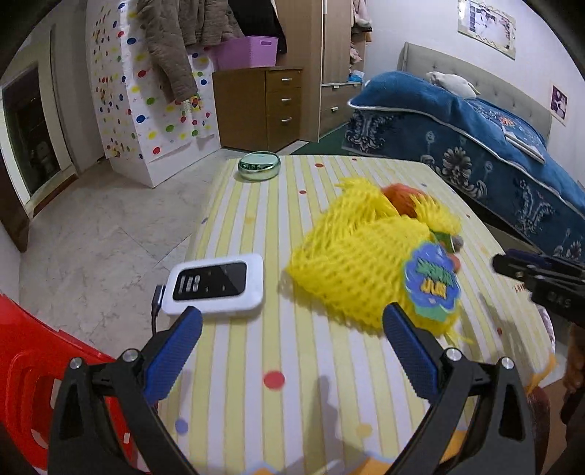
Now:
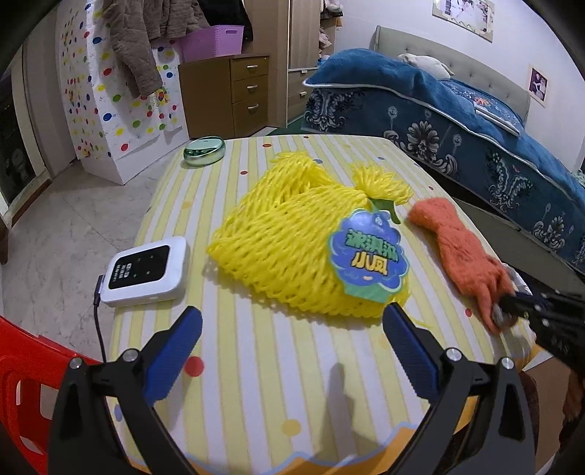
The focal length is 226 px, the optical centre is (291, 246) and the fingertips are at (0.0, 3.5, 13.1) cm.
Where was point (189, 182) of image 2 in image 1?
[247, 196]
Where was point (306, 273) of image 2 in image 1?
[383, 295]
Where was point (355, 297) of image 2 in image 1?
[423, 317]
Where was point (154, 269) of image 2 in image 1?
[230, 285]
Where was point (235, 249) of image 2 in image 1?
[320, 270]
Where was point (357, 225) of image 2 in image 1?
[424, 255]
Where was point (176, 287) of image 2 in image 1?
[258, 305]
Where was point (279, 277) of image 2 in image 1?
[360, 298]
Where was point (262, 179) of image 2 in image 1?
[336, 204]
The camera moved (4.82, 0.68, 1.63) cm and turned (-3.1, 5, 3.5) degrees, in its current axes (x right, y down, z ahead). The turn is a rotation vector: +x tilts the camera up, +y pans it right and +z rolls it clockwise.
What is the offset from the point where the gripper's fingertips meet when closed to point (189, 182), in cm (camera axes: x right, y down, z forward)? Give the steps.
Same point in image 1: (247, 196)
Lens distortion: too large to triangulate
Depth by eye: about 27.8 cm
Right of the camera: about -14.1 cm
Down from the camera: about -8.9 cm
From the fingertips = (right, down, depth) - fingertips = (-14.1, -8.9, 27.8) - (0.0, 3.5, 13.1) = (-14.1, -12.4, 14.7) cm
Would closing now pinch that exact spot? no
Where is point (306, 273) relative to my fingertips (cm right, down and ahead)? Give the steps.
Same point in image 1: (383, 295)
Lens distortion: too large to triangulate
Depth by eye: about 15.2 cm
Right of the camera = (x - centre x) * depth / focal length = (306 - 291) * 15.2 / 226 = 1.0 cm
Down from the camera = (y - centre y) * depth / focal length = (273 - 246) * 15.2 / 226 = 1.8 cm
From the fingertips = (right, down, depth) - fingertips = (1.0, 1.8, 15.2) - (0.0, 3.5, 13.1) = (1.0, -1.7, 2.1) cm
Would closing now pinch that exact spot? no
